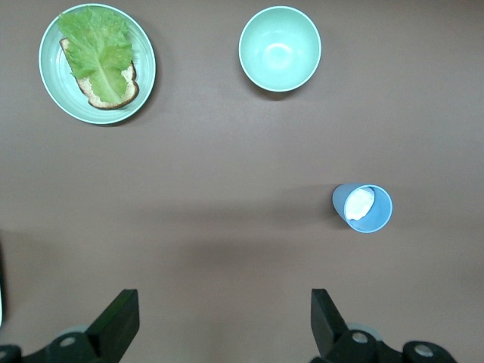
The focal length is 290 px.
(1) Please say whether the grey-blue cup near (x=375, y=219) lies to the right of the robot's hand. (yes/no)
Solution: yes
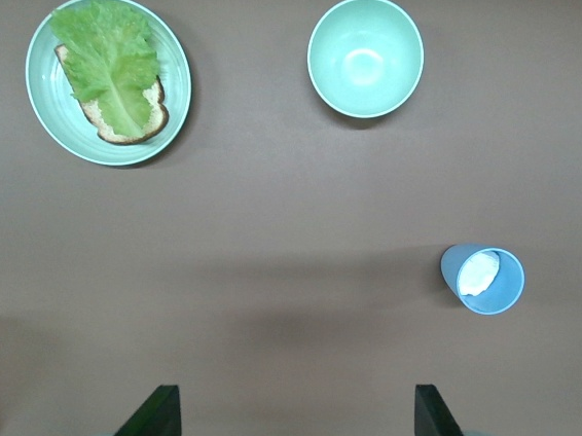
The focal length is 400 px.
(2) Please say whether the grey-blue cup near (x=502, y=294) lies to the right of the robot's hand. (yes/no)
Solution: yes
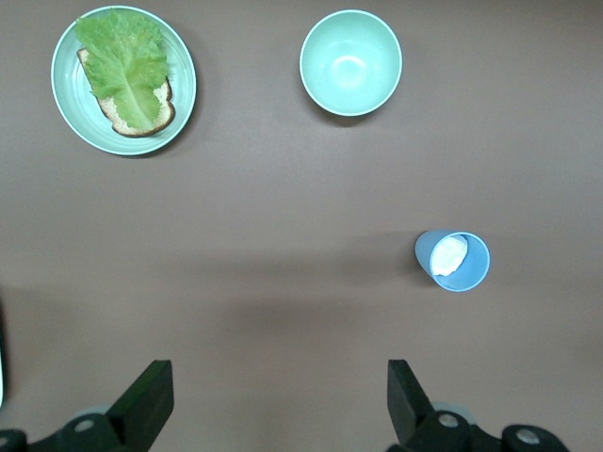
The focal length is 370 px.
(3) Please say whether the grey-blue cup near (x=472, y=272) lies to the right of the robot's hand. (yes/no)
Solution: yes
